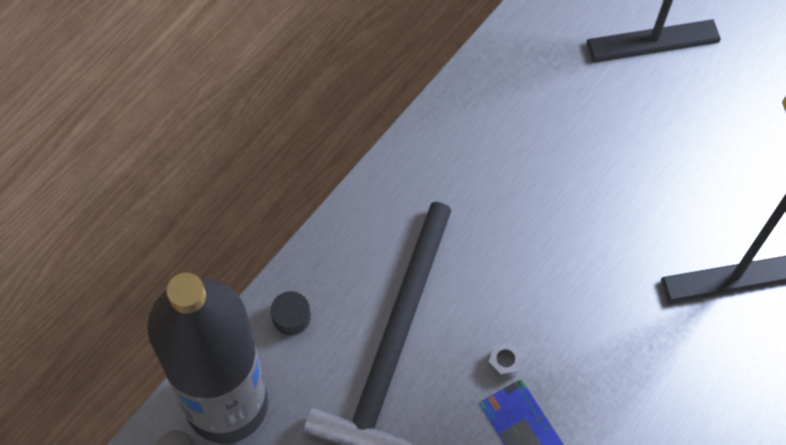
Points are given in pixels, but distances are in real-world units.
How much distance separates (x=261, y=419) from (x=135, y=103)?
1.155 m

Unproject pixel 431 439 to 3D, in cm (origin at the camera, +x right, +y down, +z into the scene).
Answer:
(4.0, 22.6, 127.6)

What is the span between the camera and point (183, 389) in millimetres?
1121

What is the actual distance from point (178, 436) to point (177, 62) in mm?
1229

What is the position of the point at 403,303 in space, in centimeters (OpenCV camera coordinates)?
(1.1, 8.7, 131.4)

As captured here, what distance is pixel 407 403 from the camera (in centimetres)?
129.2

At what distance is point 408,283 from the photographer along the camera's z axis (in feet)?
4.347

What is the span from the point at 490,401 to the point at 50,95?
4.326 ft

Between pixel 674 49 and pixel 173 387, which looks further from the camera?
pixel 674 49

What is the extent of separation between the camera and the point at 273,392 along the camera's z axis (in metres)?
1.296

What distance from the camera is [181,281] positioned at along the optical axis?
101.3 centimetres

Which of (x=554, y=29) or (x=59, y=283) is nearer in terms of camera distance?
(x=554, y=29)

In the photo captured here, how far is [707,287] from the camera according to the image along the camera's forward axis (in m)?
1.341

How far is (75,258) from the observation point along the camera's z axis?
2.152 meters

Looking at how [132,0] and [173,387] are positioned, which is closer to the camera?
[173,387]

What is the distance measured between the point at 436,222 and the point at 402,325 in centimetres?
12.8

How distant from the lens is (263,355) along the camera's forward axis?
1313 millimetres
